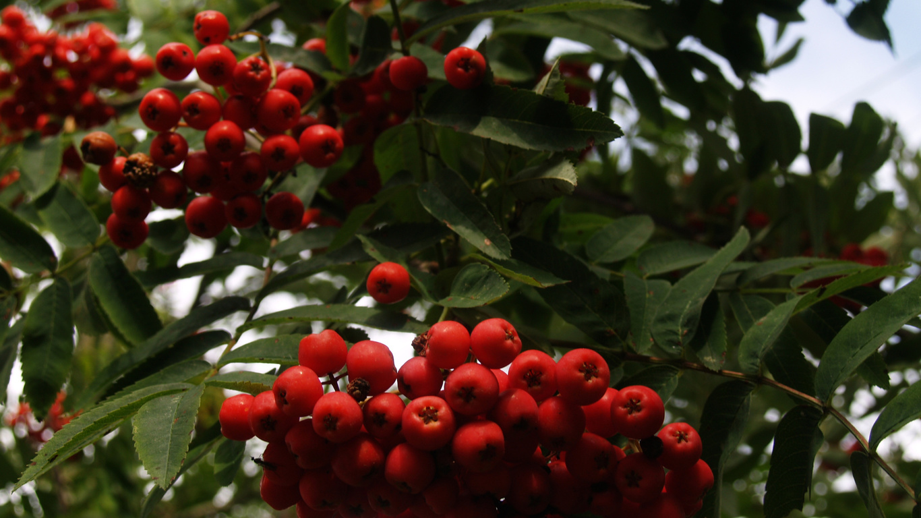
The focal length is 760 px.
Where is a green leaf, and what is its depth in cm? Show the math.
Position in the image: (520, 118)
Edges: (427, 102), (621, 135)
Span in the image = √((621 - 427)² + (135 - 102)²) = 197 px
Physical span ≈ 4.2 cm
Distance = focal length × physical span / span in the image = 760 × 4.2 / 197 = 16.2 cm
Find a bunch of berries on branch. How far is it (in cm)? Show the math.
Position in the image: (466, 432)
Edges: (219, 414), (698, 450)
Span in the image = √((698 - 219)² + (450 - 414)²) = 480 px
Physical span ≈ 8.4 cm
Distance = focal length × physical span / span in the image = 760 × 8.4 / 480 = 13.3 cm
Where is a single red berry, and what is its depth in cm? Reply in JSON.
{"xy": [637, 411], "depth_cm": 13.2}
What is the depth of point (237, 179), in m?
0.184
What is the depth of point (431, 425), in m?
0.127
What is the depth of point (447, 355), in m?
0.135
